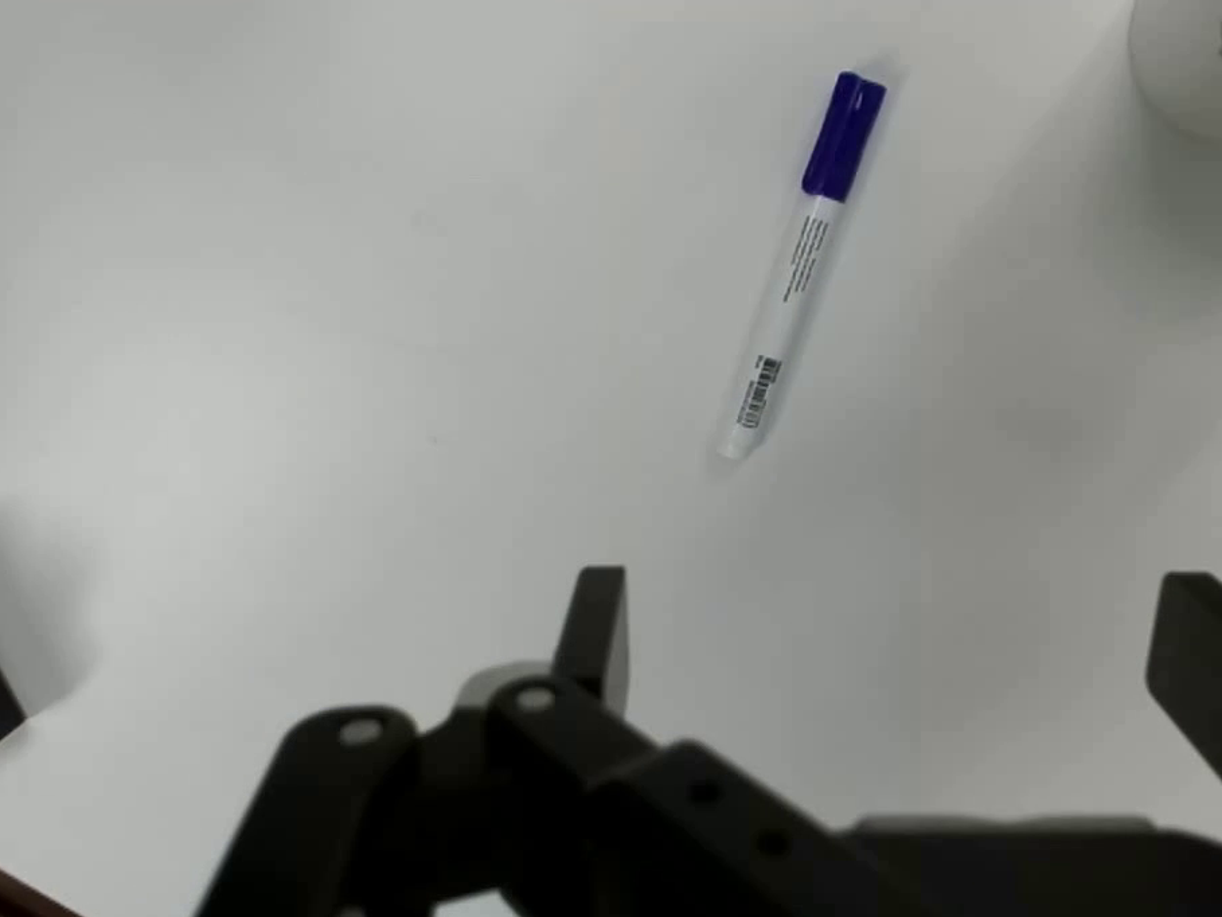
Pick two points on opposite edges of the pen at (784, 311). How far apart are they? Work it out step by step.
True size ≈ 13.2 cm
Edges: (735, 458), (863, 78)
Size in the image = √((863 - 735)² + (458 - 78)²) = 401 px
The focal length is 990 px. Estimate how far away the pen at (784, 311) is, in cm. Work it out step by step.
Distance = focal length · true size / size in the image = 990 · 13.2 / 401 = 32.6 cm
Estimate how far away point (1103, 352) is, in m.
0.349
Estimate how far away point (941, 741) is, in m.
0.403
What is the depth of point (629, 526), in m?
0.375
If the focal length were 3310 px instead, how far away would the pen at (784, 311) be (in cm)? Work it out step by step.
Distance = focal length · true size / size in the image = 3310 · 13.2 / 401 = 109.0 cm
